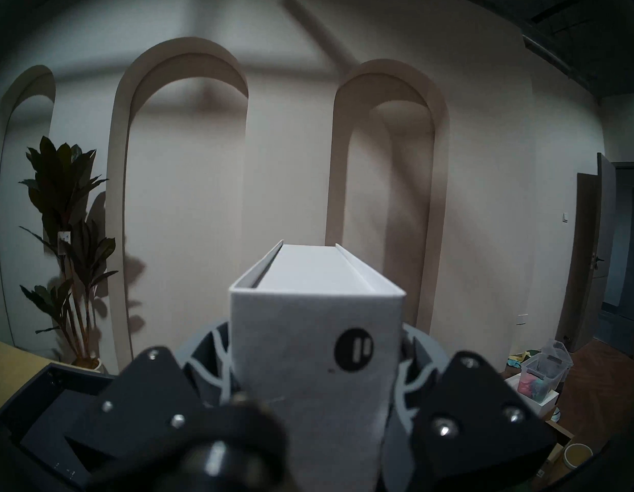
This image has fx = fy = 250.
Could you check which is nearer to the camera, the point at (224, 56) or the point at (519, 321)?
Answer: the point at (224, 56)
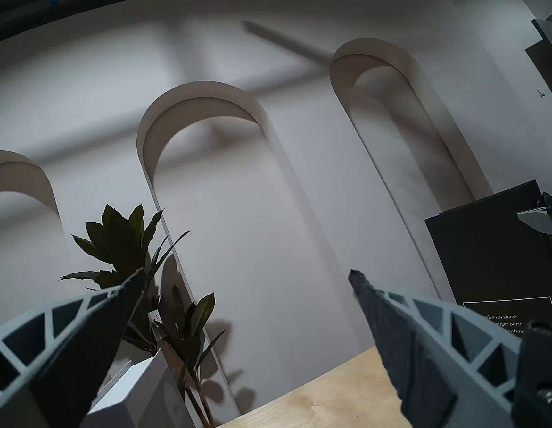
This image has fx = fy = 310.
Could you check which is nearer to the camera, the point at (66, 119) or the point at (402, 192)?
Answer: the point at (66, 119)
